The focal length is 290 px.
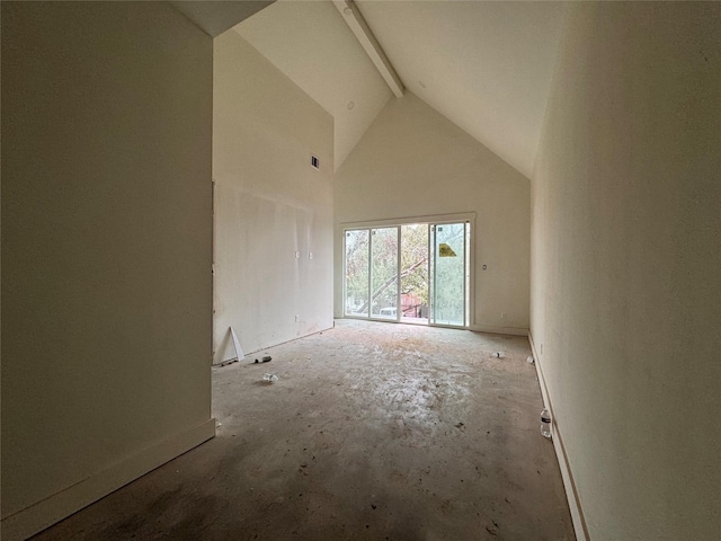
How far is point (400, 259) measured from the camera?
602cm

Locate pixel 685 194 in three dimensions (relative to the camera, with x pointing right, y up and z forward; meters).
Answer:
(0.59, 0.14, 0.53)

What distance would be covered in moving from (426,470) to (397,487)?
0.21 m

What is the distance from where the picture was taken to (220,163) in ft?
11.3

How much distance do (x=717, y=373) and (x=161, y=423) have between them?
7.18 ft

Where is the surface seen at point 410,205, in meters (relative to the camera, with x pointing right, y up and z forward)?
(1.00, 1.29, 5.86)

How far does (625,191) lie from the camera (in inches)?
32.4

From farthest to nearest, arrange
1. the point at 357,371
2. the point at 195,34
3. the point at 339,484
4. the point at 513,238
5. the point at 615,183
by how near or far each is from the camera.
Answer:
1. the point at 513,238
2. the point at 357,371
3. the point at 195,34
4. the point at 339,484
5. the point at 615,183

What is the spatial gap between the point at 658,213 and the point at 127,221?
2.05 meters

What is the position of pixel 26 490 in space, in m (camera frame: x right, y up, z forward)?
(-1.37, -0.90, 1.21)

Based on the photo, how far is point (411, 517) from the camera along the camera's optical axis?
4.29 feet

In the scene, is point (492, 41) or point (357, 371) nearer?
point (492, 41)

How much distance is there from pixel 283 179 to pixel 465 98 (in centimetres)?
271

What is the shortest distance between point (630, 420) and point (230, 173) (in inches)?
155

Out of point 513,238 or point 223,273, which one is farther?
point 513,238

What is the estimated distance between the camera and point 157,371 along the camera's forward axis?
1.65 meters

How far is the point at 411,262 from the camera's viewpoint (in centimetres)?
591

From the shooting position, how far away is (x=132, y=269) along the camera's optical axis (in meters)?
1.54

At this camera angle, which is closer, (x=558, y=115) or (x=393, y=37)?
(x=558, y=115)

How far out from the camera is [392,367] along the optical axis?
3307mm

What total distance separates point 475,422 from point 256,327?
9.55ft

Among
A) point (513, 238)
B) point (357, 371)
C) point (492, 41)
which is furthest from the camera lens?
point (513, 238)

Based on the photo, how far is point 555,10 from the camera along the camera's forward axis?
1.75m
